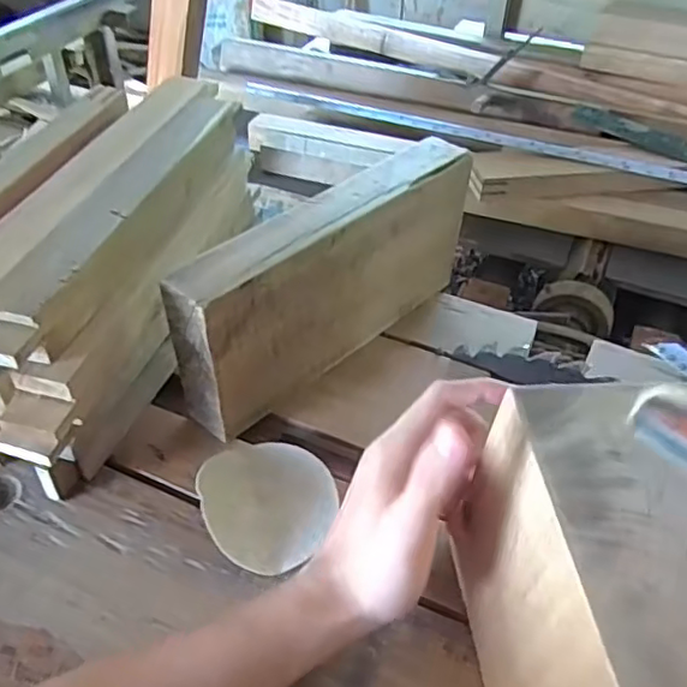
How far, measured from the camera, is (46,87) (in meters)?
1.521

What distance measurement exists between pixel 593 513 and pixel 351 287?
0.262 metres

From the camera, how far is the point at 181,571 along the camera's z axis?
40.8 centimetres

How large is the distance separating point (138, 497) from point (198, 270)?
0.156 metres

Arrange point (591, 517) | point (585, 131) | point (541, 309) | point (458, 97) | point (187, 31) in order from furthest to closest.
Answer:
point (458, 97)
point (585, 131)
point (541, 309)
point (187, 31)
point (591, 517)

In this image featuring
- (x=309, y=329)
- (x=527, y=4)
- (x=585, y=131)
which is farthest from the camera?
(x=527, y=4)

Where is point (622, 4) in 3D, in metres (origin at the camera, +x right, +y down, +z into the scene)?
(0.462, -0.561, 1.122)

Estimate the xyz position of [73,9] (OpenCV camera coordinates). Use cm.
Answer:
(-60.0, -74.4, 150.9)

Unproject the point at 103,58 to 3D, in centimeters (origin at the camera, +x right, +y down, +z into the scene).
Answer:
(-57.8, -68.9, 163.7)

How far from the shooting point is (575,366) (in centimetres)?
50.7

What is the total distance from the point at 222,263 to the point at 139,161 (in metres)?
0.128

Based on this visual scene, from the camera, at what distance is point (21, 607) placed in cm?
38.4

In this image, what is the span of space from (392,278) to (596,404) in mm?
236

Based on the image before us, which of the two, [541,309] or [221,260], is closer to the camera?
[221,260]

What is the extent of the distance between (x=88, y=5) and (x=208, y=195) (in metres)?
1.290

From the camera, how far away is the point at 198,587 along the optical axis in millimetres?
402

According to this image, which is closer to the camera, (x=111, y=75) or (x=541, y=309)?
(x=541, y=309)

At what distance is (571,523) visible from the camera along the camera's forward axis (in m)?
0.277

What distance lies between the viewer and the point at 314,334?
0.491m

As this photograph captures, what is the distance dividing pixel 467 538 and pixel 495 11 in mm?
1080

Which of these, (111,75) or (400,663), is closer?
(400,663)

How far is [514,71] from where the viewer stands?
41.80 inches

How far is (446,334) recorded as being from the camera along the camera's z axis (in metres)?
0.572
